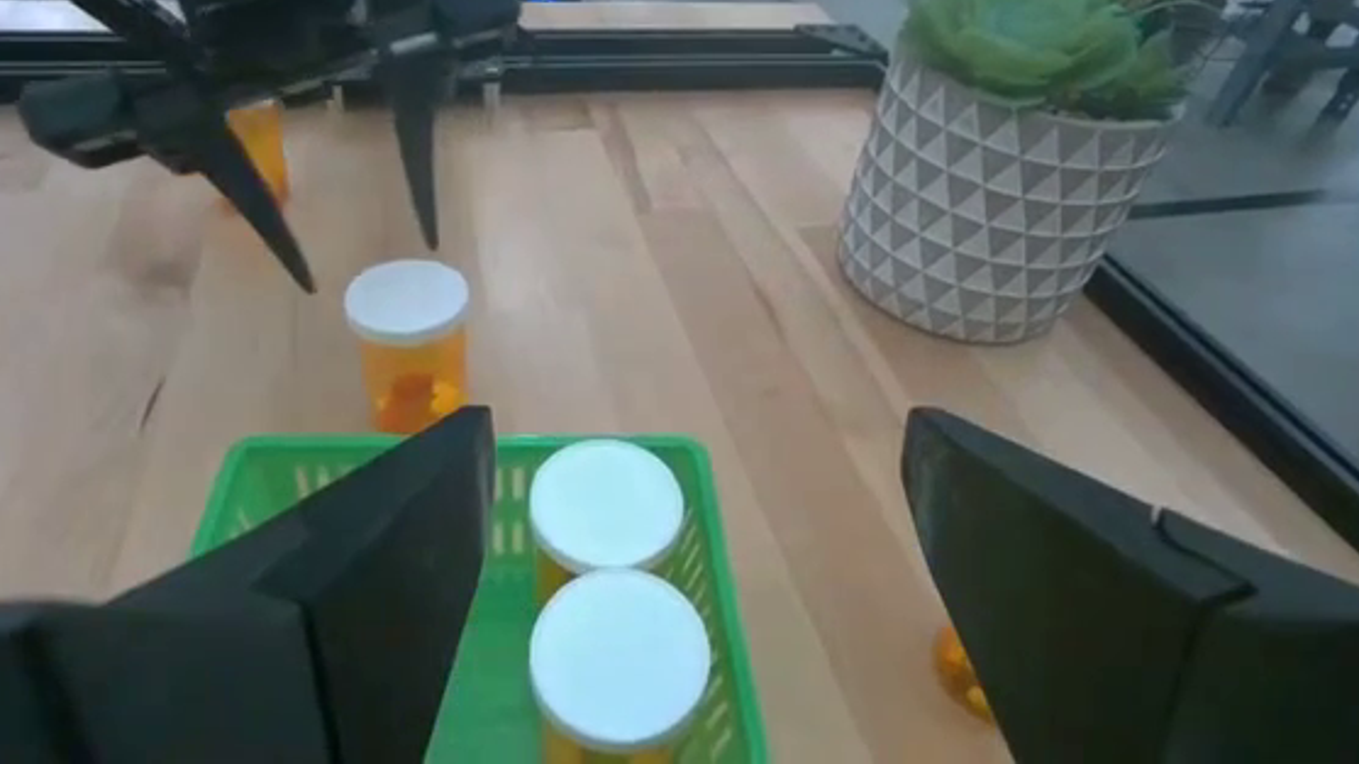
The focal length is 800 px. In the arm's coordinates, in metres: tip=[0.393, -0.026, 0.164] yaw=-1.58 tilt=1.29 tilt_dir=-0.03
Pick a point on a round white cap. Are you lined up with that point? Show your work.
Round white cap: pixel (603, 504)
Where the gripper would land if it went straight down: below the picture
Error right in the picture ≈ -0.012 m
Error up in the picture ≈ 0.076 m
Picture right, in the arm's axes = (cos(yaw), sin(yaw)) = (cos(-1.58), sin(-1.58)) = (-0.009, -1.000)
Picture up, in the arm's axes = (-sin(yaw), cos(yaw)) = (1.000, -0.009)
Move = error right × picture right + error up × picture up = -0.012 × (-0.009, -1.000) + 0.076 × (1.000, -0.009) = (0.076, 0.011) m
Goal = tip + move = (0.393, -0.026) + (0.076, 0.011) = (0.469, -0.015) m
Distance to move = √(0.076² + 0.011²) = 0.077 m
Lined up (within 0.02 m)? 0.077 ≥ 0.02, so no
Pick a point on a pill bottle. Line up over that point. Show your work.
Pill bottle: pixel (408, 296)
Where the gripper would land if it went straight down: below the picture
Error right in the picture ≈ -0.087 m
Error up in the picture ≈ 0.164 m
Picture right, in the arm's axes = (cos(yaw), sin(yaw)) = (cos(-1.58), sin(-1.58)) = (-0.009, -1.000)
Picture up, in the arm's axes = (-sin(yaw), cos(yaw)) = (1.000, -0.009)
Move = error right × picture right + error up × picture up = -0.087 × (-0.009, -1.000) + 0.164 × (1.000, -0.009) = (0.165, 0.086) m
Goal = tip + move = (0.393, -0.026) + (0.165, 0.086) = (0.558, 0.060) m
Distance to move = √(0.165² + 0.086²) = 0.186 m
Lined up to begin with (within 0.02 m)? 0.186 ≥ 0.02, so no
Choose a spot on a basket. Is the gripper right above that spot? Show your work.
Basket: pixel (284, 467)
Where the gripper would land if it went straight down: below the picture
Error right in the picture ≈ -0.113 m
Error up in the picture ≈ 0.097 m
Picture right, in the arm's axes = (cos(yaw), sin(yaw)) = (cos(-1.58), sin(-1.58)) = (-0.009, -1.000)
Picture up, in the arm's axes = (-sin(yaw), cos(yaw)) = (1.000, -0.009)
Move = error right × picture right + error up × picture up = -0.113 × (-0.009, -1.000) + 0.097 × (1.000, -0.009) = (0.098, 0.112) m
Goal = tip + move = (0.393, -0.026) + (0.098, 0.112) = (0.491, 0.086) m
Distance to move = √(0.098² + 0.112²) = 0.149 m
Lined up (within 0.02 m)? 0.149 ≥ 0.02, so no
